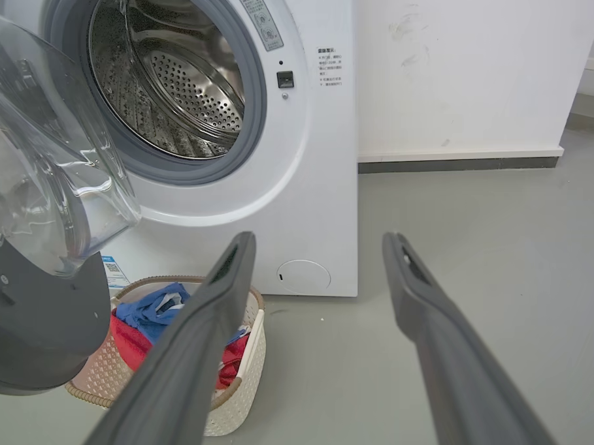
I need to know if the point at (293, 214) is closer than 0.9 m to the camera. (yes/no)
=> yes
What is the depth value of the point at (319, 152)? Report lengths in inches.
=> 19.1 in
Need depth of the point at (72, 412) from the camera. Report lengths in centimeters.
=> 59.9 cm
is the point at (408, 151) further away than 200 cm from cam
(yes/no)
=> no
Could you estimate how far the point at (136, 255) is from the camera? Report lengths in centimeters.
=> 70.5 cm
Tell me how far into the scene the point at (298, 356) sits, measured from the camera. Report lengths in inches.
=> 25.0 in
